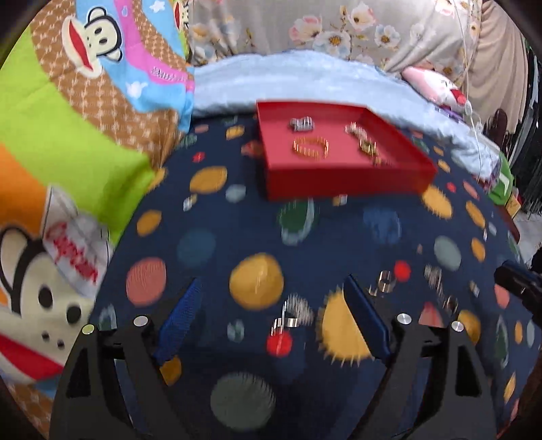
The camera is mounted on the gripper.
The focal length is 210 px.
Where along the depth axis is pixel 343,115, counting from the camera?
38.3 centimeters.
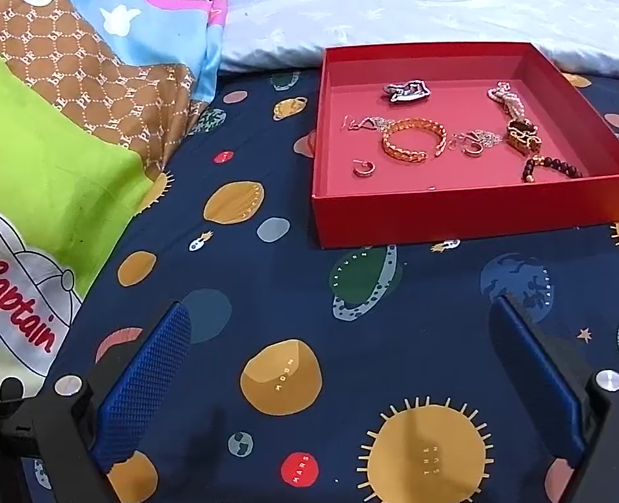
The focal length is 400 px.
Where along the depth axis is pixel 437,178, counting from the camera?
30.6 centimeters.
